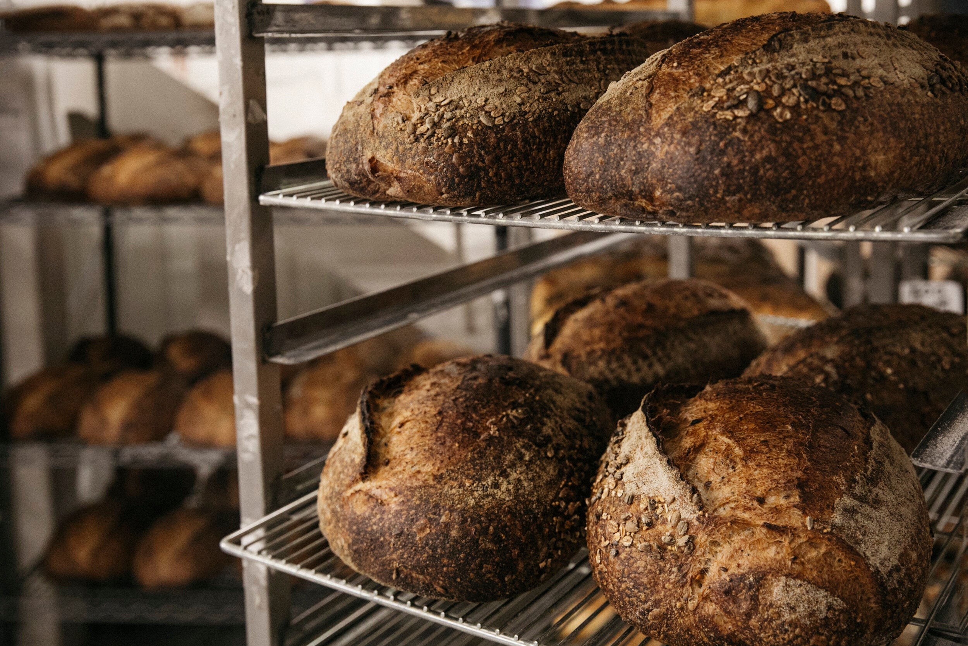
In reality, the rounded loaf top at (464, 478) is 22 cm wide.
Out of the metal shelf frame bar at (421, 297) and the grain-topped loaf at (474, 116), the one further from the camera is the metal shelf frame bar.
